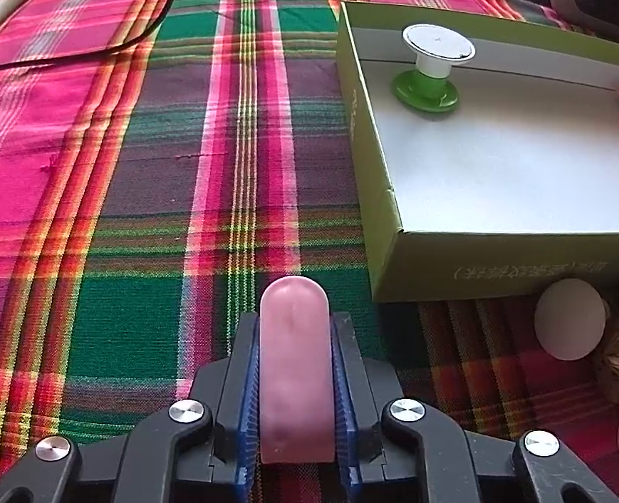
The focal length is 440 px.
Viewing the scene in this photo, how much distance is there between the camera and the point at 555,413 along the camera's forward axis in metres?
0.12

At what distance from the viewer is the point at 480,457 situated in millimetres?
70

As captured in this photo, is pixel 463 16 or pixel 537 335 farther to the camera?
pixel 463 16

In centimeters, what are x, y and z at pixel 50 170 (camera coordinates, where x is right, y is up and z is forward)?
(-11.3, 3.4, 16.6)

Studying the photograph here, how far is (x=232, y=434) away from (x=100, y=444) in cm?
2.6

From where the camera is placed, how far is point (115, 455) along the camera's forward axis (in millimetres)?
70

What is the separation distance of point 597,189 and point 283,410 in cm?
17.2

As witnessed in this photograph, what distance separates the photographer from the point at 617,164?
18.5cm

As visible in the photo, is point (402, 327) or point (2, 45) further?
point (2, 45)

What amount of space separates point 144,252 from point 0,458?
88 millimetres

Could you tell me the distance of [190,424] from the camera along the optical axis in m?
0.07

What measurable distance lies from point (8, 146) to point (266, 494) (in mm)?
190

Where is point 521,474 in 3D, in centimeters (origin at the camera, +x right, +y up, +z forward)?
(3.7, -3.9, 6.3)

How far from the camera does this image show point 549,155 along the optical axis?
0.18 m

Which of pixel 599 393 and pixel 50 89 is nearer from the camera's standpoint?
pixel 599 393

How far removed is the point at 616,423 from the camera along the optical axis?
0.11 metres

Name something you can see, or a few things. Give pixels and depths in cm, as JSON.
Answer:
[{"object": "pink rounded bar", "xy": [293, 365], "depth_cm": 10.1}, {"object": "white-and-green knob", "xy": [432, 65], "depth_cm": 17.7}, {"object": "open green box", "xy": [543, 261], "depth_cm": 11.9}]

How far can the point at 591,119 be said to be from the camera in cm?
20.5
